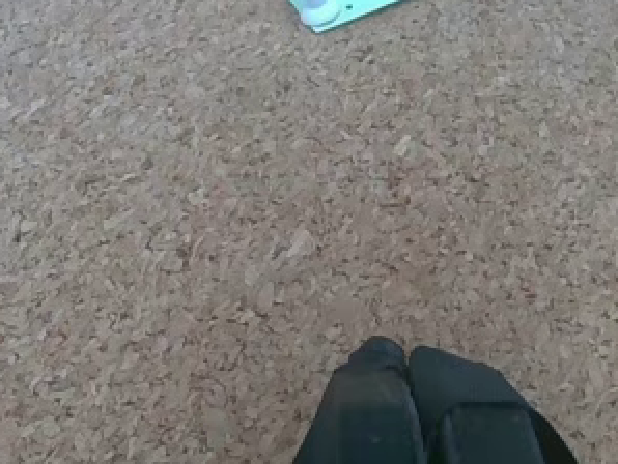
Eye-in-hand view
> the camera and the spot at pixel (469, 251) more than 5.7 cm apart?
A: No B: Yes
B: Yes
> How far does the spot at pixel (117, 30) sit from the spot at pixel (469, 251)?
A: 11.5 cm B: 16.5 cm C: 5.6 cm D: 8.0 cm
D: 8.0 cm
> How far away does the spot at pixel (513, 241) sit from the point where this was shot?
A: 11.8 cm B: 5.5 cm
A: 11.8 cm
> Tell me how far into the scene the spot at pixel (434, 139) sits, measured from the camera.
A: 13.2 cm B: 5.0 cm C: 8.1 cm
A: 13.2 cm
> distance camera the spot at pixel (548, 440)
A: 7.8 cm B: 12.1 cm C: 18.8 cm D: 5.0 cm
A: 7.8 cm
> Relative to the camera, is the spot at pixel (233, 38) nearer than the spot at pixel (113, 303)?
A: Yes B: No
B: No
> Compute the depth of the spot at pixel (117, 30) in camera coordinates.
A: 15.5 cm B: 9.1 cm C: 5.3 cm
A: 15.5 cm
